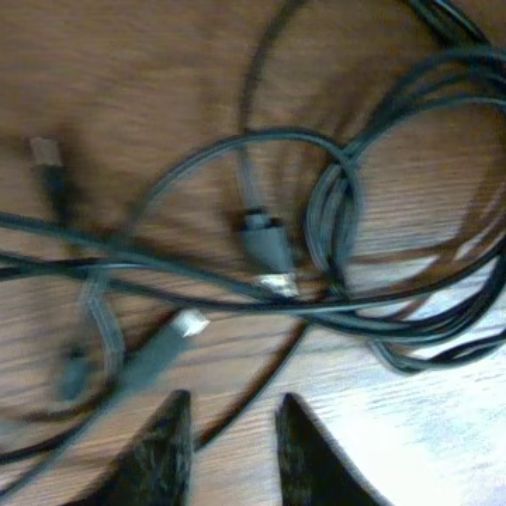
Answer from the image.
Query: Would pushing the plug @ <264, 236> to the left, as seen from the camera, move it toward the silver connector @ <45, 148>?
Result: yes
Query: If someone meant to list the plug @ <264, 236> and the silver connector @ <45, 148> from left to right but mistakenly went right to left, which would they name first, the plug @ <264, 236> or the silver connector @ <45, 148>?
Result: the plug
